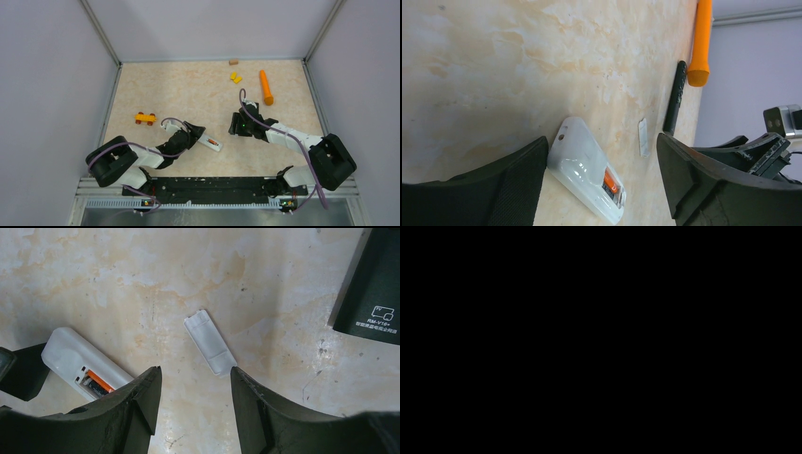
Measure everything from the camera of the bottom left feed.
| the loose white battery cover at pixel 209,343 sideways correction (inches; count right as positive) | 0.5 |
| TCP to the black remote at pixel 368,289 along tool axis (inches) | 0.8 |
| the dark battery at pixel 96,389 left-right offset from the fingertips (inches; positive means right) | -4.2 |
| required lateral move for the black remote at pixel 368,289 | right |
| forward reach from fingertips to the loose white battery cover at pixel 209,343 (inches) | 1.3 |
